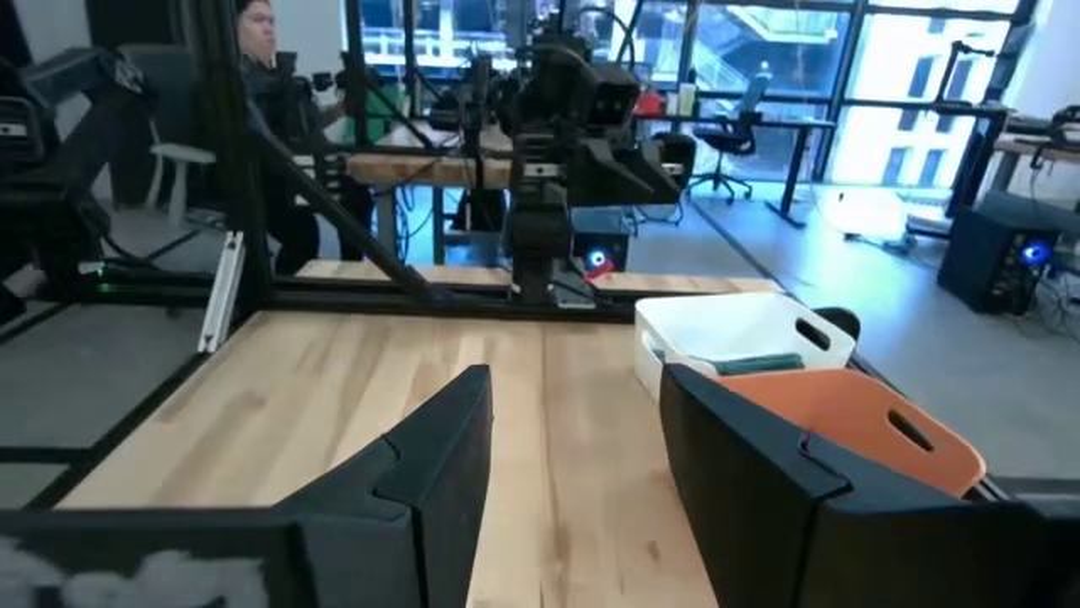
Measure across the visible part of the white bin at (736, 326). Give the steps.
Real size ≈ 20.9 cm
Opposite edges: (637, 352), (822, 318)
Size in the image = √((822 − 637)² + (352 − 318)²) = 188 px
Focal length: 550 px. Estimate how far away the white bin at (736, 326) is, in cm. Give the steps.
Distance = focal length × real size ÷ size in the image = 550 × 20.9 ÷ 188 = 61.1 cm
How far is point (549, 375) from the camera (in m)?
0.610
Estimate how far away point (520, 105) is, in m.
0.535
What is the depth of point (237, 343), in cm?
63.5
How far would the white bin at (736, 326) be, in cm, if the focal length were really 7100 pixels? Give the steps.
Distance = focal length × real size ÷ size in the image = 7100 × 20.9 ÷ 188 = 789.3 cm
